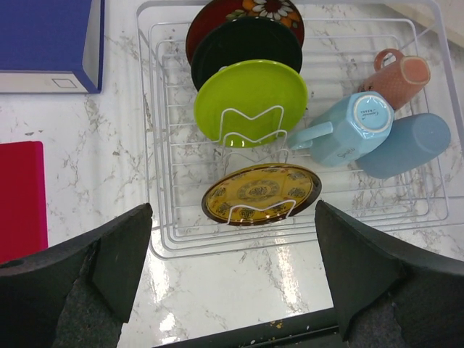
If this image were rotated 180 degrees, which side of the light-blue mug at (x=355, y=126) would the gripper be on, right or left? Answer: right
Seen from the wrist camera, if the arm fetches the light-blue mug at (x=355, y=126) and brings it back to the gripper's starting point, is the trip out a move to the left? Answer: no
